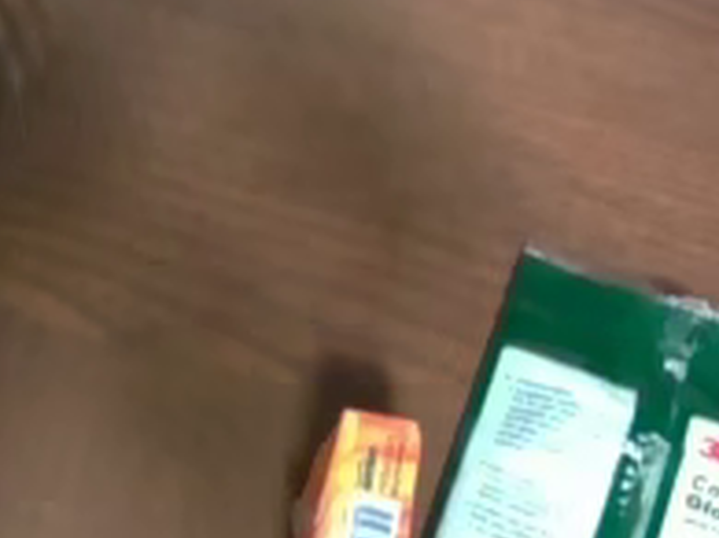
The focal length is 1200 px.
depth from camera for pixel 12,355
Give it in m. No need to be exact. The camera is 0.42 m from pixel 12,355.
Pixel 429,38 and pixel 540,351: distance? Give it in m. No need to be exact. roughly 0.14 m
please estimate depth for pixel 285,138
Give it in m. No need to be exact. Looks like 0.47 m.
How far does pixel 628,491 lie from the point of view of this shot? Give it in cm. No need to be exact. I'd estimate 43 cm.
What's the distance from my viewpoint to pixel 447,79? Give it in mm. 494 mm, roughly.
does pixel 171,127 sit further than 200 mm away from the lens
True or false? True.
